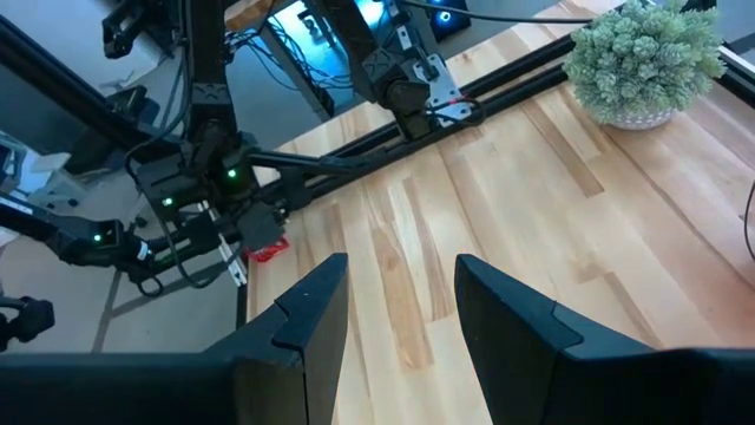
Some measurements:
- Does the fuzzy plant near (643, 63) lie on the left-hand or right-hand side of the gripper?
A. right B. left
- A.
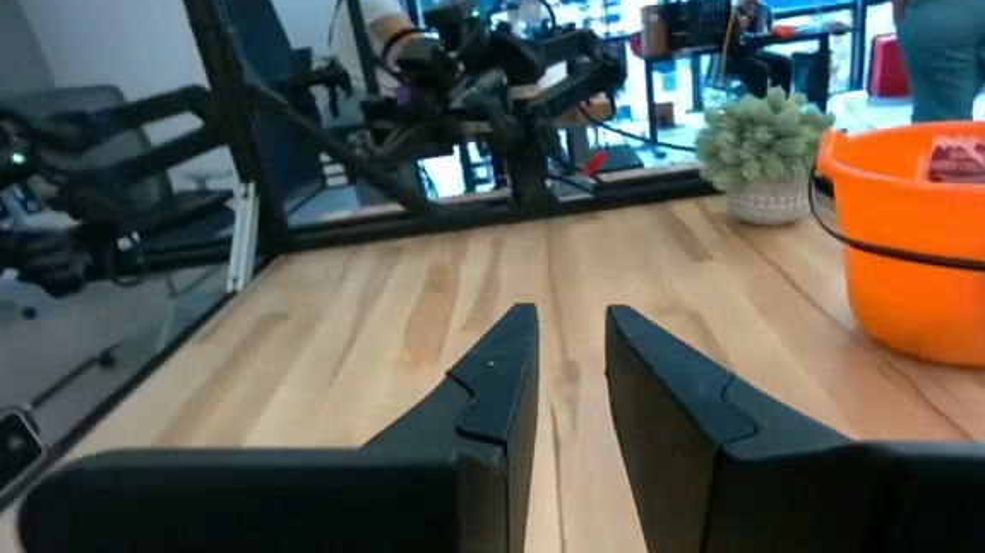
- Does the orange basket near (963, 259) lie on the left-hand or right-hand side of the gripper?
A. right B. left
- A.
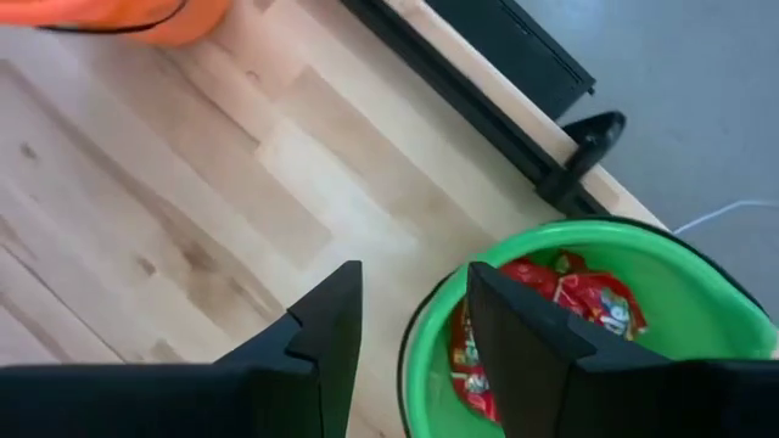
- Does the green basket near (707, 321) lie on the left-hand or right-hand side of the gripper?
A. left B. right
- B.
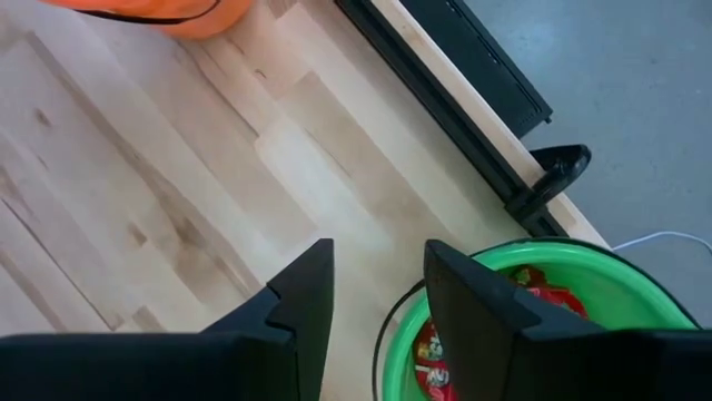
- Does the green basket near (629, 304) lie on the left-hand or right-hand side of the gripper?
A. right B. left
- A.
